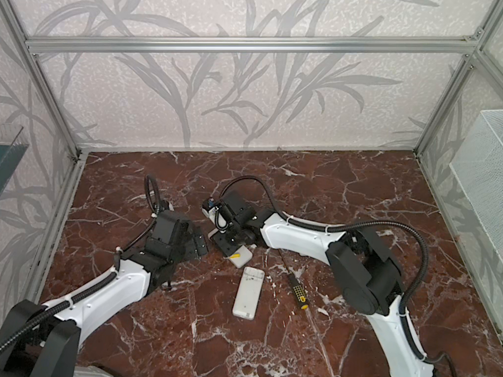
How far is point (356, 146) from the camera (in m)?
1.300
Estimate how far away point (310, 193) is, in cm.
114.0
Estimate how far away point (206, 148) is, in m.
1.285
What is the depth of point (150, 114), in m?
1.183
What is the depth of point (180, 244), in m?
0.727
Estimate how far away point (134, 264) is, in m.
0.621
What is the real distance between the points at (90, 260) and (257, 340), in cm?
49.3
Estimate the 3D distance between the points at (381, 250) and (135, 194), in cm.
77.4
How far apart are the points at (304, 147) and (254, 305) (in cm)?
60.9
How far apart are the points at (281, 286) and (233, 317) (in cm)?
14.8
